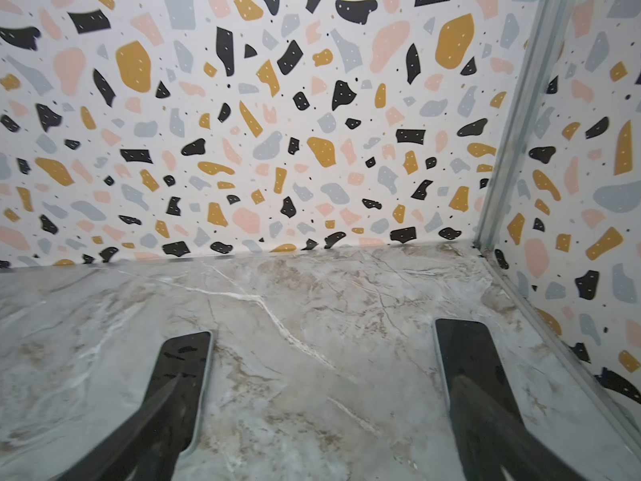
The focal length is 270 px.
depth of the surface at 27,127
about 46.5 cm
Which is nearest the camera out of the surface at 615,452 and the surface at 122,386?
the surface at 615,452
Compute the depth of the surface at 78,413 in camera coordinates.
about 32.9 cm
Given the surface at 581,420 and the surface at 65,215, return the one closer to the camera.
the surface at 581,420
